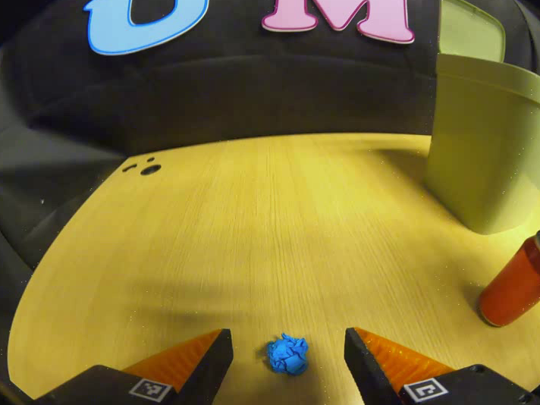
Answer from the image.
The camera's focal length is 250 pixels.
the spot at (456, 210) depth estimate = 0.310 meters.
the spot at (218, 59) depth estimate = 0.431 meters.
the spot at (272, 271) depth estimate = 0.261 meters.
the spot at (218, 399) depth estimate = 0.137 meters.
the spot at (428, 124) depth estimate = 0.569 meters.
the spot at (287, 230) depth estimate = 0.317 meters.
